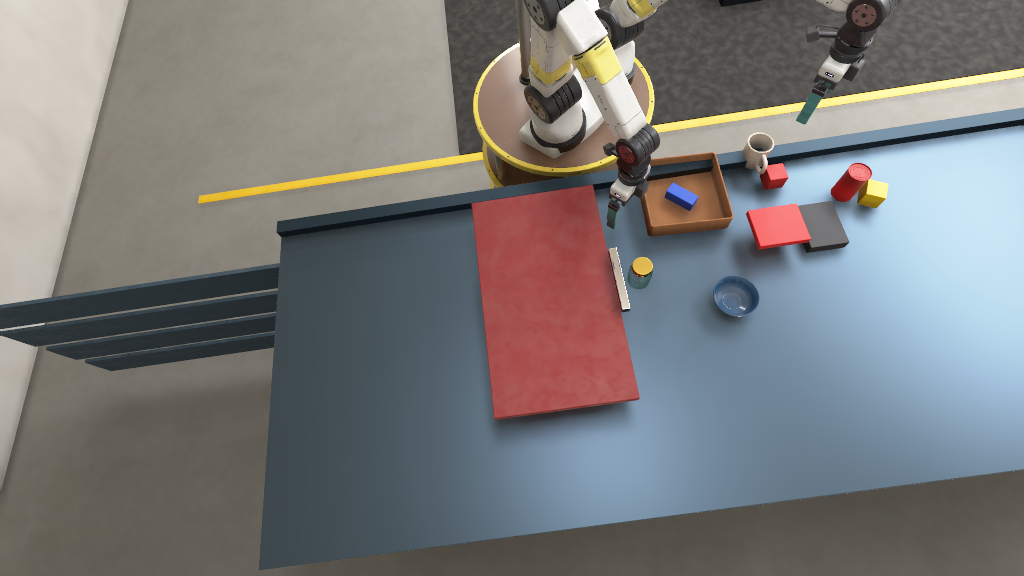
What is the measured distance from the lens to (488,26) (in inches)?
121.54

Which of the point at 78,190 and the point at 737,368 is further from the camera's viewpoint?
the point at 78,190

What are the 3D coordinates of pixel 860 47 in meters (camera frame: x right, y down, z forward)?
(0.717, -0.495, 1.078)

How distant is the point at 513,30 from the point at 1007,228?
251.1 cm

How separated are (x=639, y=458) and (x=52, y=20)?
3739 mm

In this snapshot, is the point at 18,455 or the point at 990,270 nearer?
the point at 990,270

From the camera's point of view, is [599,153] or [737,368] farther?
[599,153]

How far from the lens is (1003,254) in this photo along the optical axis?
1.346m

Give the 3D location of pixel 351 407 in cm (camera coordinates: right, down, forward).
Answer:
(-40.8, 30.4, 133.4)

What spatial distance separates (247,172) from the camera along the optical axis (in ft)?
9.253

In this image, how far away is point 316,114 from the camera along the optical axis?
2.943m

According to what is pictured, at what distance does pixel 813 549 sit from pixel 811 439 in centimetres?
99.4

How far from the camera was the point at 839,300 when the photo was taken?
133.5 cm

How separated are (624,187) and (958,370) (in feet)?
2.956

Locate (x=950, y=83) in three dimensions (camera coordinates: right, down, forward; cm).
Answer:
(221.5, -103.3, 264.8)

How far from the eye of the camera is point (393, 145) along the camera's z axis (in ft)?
9.210

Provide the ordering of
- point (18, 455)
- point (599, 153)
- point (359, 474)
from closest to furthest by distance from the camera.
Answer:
point (359, 474) → point (599, 153) → point (18, 455)

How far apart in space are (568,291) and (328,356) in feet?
2.176

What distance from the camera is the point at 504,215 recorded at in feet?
4.419

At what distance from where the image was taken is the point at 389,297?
1.449 m

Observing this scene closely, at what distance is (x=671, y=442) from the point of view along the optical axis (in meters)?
1.234

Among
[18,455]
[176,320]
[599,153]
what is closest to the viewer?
[599,153]

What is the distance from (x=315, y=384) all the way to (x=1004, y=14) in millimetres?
3839
